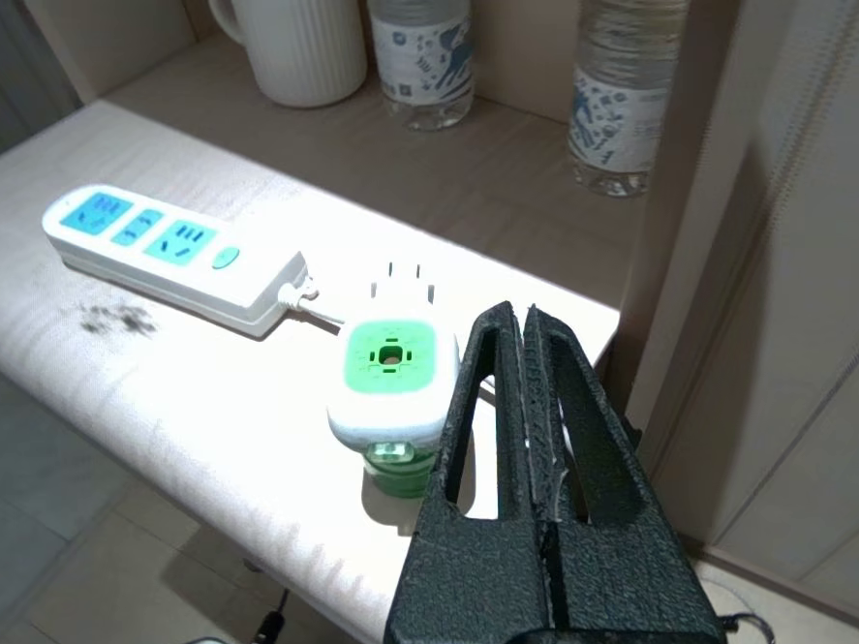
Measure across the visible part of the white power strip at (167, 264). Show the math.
Real size ≈ 5.9 cm
Edge pixels: (155, 297), (188, 210)
Size in the image = √((188 − 155)² + (297 − 210)²) = 93 px
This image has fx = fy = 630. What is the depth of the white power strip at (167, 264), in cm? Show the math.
Distance from the camera = focal length × real size ÷ size in the image = 630 × 5.9 ÷ 93 = 40.0 cm
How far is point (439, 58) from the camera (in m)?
0.415
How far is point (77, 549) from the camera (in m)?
1.068
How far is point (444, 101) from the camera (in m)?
0.453
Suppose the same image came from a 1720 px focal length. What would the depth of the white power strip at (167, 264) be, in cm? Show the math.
Distance from the camera = focal length × real size ÷ size in the image = 1720 × 5.9 ÷ 93 = 109.1 cm
